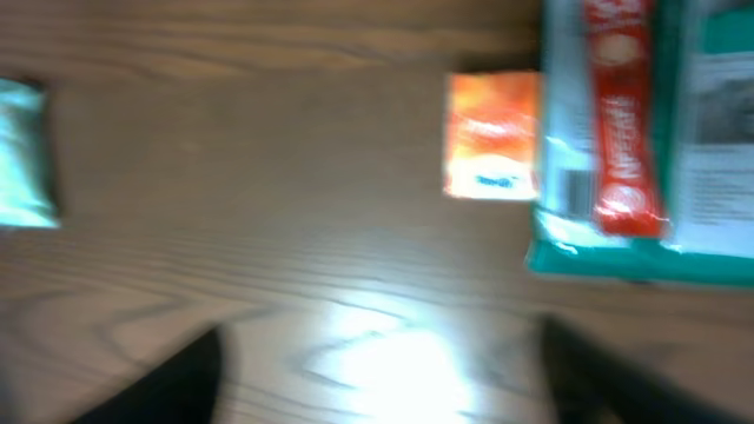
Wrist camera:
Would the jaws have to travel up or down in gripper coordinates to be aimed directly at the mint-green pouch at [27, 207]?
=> In the tool frame, pointing straight at the mint-green pouch at [27, 207] requires the gripper to move down.
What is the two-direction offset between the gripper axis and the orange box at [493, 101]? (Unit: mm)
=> To line the gripper up with the orange box at [493, 101] in its own frame, it should move 68 millimetres to the right and 37 millimetres up.
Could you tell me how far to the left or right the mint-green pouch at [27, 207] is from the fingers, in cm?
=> For the mint-green pouch at [27, 207]: 29.3 centimetres to the left.
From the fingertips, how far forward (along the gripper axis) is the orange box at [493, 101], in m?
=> Approximately 0.154 metres.
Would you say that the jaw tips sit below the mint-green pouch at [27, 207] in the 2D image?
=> Yes.
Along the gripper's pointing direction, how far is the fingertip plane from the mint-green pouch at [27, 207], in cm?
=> 21.7 centimetres from the fingertips.
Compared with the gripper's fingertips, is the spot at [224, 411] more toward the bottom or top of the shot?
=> The spot at [224, 411] is nearer the bottom of the shot than the gripper's fingertips.
